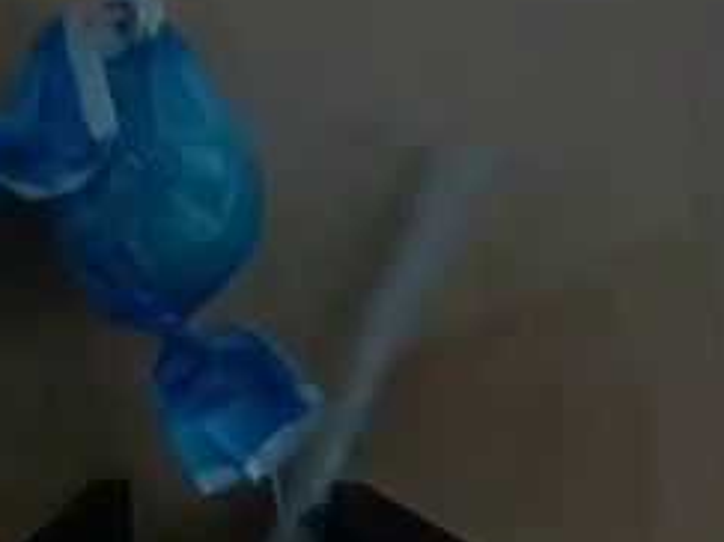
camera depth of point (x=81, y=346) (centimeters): 10.0
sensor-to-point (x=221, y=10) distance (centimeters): 9.8
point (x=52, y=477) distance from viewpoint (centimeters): 10.2
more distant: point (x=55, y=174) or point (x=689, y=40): point (x=689, y=40)
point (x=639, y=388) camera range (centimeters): 12.2
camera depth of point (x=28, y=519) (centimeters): 10.2
